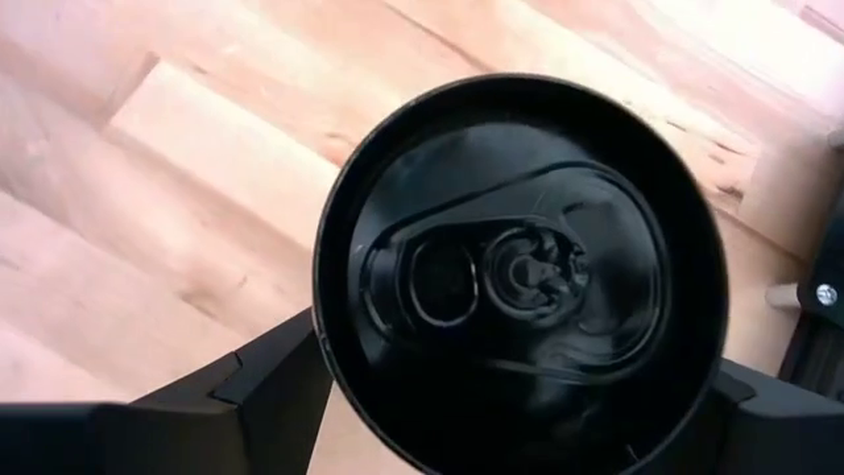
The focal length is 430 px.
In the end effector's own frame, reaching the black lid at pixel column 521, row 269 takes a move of 0.9 centimetres to the right, 2.1 centimetres up and 1.9 centimetres back.
